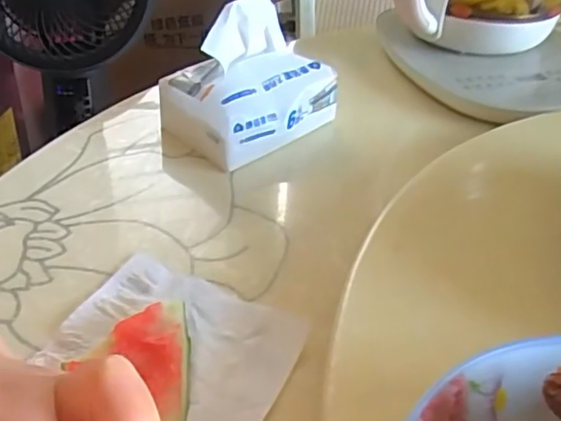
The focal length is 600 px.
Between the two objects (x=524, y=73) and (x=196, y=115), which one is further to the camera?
(x=524, y=73)

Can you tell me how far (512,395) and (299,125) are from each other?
0.289 meters

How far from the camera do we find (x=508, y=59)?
597 mm

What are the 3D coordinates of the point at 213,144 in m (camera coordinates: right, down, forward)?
(-0.054, -0.053, 0.473)

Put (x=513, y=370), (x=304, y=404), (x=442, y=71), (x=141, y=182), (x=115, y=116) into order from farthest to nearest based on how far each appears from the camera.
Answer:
(x=442, y=71)
(x=115, y=116)
(x=141, y=182)
(x=304, y=404)
(x=513, y=370)

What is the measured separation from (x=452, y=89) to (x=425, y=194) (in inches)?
7.07

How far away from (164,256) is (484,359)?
0.705ft

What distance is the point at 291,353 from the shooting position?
347mm

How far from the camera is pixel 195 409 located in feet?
1.040

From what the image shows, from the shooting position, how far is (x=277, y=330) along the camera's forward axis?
1.180 ft

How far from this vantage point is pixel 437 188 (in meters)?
0.429

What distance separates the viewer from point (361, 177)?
0.488m

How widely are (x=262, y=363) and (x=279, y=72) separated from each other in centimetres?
25.1

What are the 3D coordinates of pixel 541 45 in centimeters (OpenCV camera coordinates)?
(25.1, -16.3, 60.3)

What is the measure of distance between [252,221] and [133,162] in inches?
4.70

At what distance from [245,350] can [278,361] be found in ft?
0.064

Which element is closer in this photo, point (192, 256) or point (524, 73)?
point (192, 256)

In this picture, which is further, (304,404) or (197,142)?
(197,142)

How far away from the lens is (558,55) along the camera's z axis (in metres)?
0.599

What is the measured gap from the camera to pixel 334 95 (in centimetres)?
52.7

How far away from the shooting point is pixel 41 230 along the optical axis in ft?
1.342

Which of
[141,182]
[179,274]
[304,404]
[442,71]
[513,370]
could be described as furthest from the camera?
[442,71]

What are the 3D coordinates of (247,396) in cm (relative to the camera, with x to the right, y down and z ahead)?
(-1.9, 9.7, 32.7)
